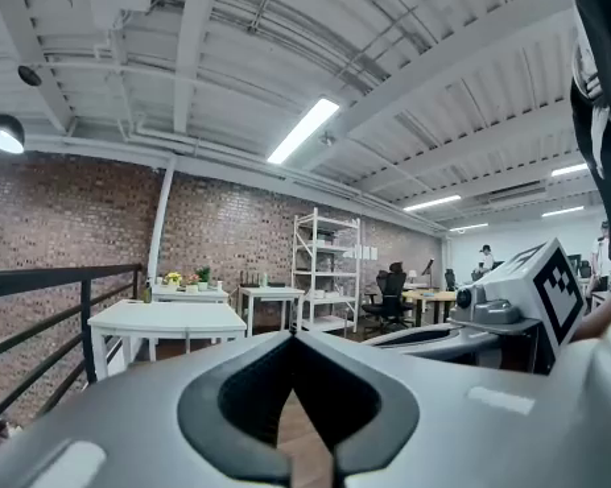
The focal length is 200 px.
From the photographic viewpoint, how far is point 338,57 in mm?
1287

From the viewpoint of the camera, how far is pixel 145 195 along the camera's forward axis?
6.240 ft

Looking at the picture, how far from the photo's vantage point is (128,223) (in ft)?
5.863

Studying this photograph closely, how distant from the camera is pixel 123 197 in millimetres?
1762

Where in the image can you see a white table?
(169, 321)

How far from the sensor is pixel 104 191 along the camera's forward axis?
1.642 m

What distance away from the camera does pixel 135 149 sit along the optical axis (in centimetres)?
176.0

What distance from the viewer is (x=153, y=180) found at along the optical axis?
1954 millimetres
